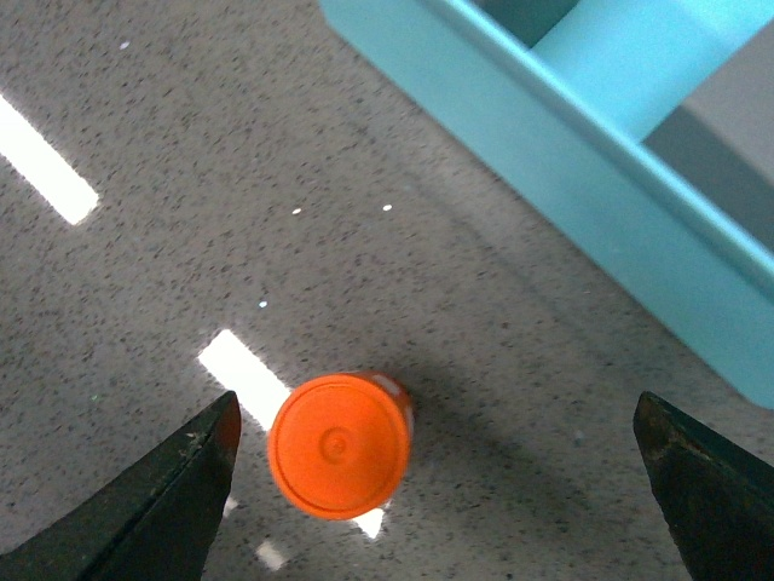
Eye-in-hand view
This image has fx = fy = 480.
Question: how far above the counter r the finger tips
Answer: 13.2 cm.

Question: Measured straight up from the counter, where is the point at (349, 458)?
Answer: 7.9 cm.

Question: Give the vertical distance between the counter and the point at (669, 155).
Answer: 6.0 cm.

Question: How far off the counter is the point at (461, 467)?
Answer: 0.0 cm.

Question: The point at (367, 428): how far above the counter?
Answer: 8.0 cm.

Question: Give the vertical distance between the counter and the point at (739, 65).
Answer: 8.2 cm.

